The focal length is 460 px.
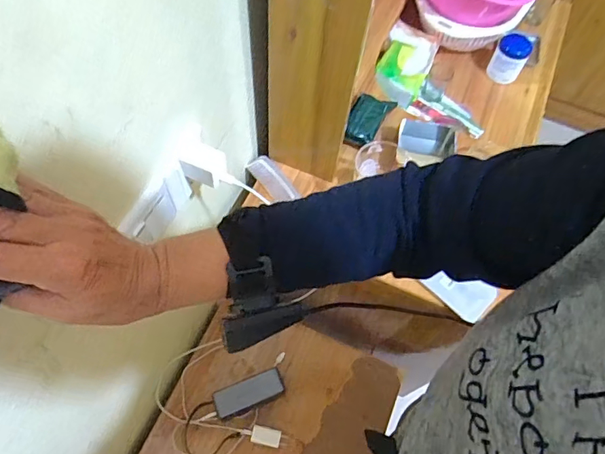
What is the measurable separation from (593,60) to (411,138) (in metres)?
1.230

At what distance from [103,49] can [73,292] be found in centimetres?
20.1

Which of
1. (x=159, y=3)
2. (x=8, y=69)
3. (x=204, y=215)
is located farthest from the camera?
(x=204, y=215)

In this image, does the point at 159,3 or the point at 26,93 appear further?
the point at 159,3

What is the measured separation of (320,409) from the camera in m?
0.848

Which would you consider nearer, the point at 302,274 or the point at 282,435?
the point at 302,274

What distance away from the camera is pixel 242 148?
0.760 m

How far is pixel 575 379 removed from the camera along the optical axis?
0.241 m

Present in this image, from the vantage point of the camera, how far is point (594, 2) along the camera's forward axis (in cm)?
147.3

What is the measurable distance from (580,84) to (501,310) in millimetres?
1702

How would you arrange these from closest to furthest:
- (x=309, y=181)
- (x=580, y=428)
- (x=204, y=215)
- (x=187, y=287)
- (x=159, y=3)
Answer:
(x=580, y=428), (x=187, y=287), (x=159, y=3), (x=204, y=215), (x=309, y=181)

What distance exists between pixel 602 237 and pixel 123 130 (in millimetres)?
404

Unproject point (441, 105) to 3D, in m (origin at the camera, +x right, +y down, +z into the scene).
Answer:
(0.308, -0.270, 1.010)

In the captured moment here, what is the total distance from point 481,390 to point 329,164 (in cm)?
54.4

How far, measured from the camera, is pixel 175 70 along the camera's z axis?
50.5cm

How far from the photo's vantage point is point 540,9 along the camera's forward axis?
3.675ft

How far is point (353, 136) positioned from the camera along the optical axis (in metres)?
0.813

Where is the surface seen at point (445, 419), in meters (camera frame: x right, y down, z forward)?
(0.113, 0.152, 0.361)

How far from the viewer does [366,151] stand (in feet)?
2.368

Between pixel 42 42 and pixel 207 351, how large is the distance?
0.669m

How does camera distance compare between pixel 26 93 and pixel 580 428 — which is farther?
pixel 26 93

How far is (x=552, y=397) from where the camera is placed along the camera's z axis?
253 mm

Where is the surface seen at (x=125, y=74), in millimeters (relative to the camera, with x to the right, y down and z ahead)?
(-161, -139, 415)
